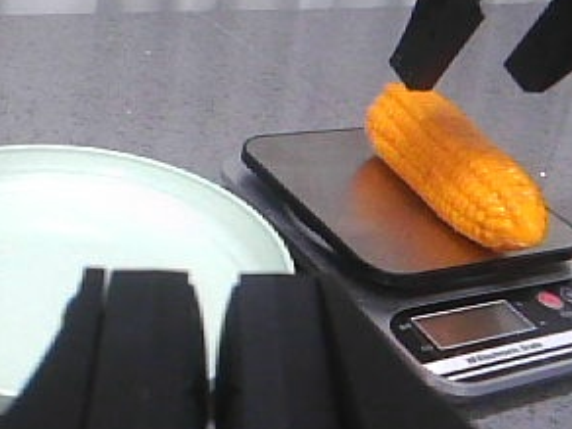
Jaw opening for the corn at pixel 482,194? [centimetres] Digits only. 4.4
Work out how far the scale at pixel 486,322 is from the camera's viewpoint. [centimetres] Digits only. 42.2
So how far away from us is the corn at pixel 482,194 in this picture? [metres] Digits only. 0.453
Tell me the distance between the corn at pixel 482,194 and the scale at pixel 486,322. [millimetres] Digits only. 62
